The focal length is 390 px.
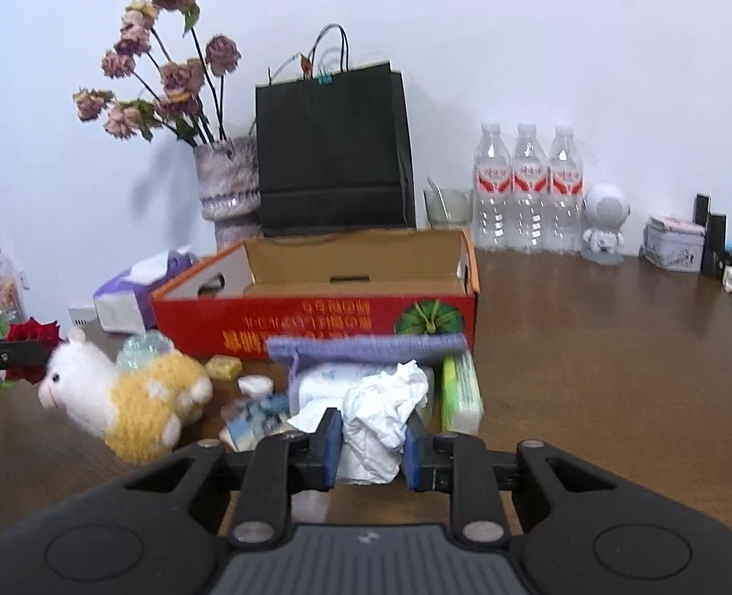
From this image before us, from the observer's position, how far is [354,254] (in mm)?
543

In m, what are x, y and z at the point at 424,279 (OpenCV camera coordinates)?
(0.080, -0.025, 0.535)

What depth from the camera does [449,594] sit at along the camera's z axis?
0.129 ft

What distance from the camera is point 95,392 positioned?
0.681 ft

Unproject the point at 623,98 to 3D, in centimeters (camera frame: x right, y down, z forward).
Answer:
(44.8, -36.2, 51.2)

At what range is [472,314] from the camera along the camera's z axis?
0.31 meters

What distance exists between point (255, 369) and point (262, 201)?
0.39 meters

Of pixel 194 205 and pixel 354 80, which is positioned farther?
pixel 194 205

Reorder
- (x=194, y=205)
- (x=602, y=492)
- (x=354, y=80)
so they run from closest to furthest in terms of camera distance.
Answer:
(x=602, y=492), (x=354, y=80), (x=194, y=205)

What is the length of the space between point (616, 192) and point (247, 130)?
69.9cm

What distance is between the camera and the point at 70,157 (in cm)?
88.6

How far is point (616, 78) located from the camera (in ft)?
1.65

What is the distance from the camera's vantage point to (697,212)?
0.52m

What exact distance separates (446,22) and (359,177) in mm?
337

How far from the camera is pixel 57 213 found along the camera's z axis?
0.98 m

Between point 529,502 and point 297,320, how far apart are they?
11.26 inches

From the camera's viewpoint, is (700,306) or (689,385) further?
(700,306)

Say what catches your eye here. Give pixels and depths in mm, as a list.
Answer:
- table (606, 366): 303 mm
